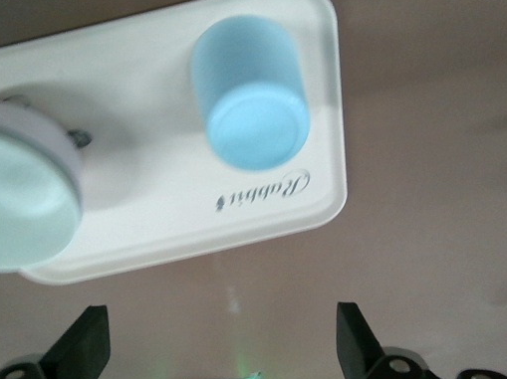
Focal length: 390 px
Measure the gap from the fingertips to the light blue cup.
The fingertips are 4.9 inches from the light blue cup.
